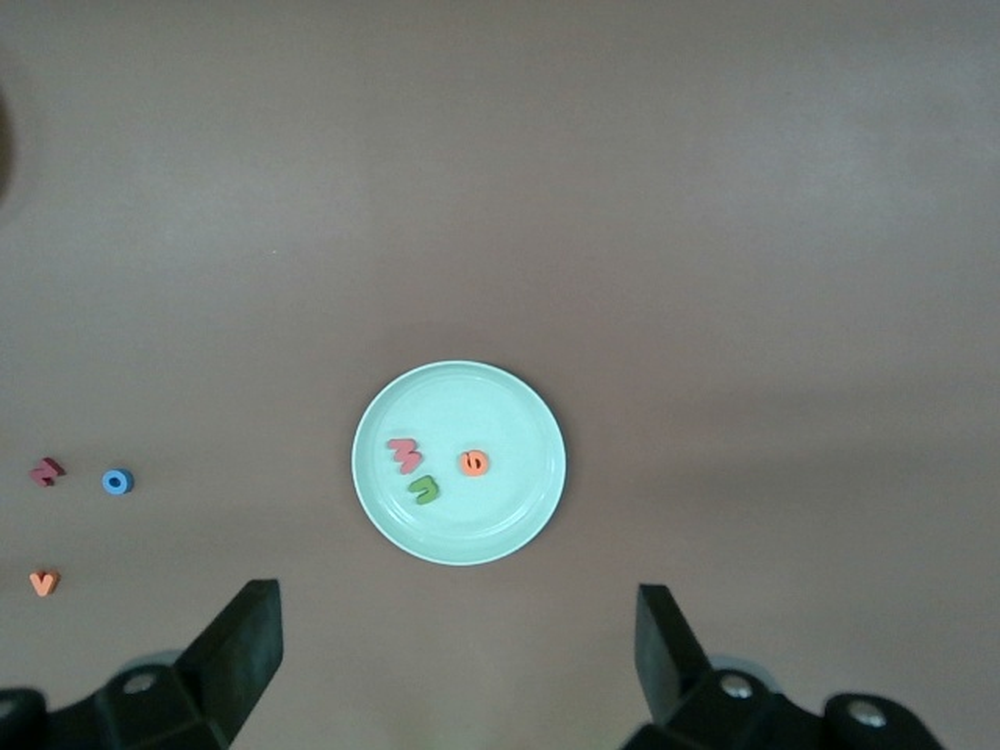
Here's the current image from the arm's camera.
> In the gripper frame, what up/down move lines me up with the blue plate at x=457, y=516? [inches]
down by 4.9 inches
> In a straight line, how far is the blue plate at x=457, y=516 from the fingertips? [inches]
17.0 inches
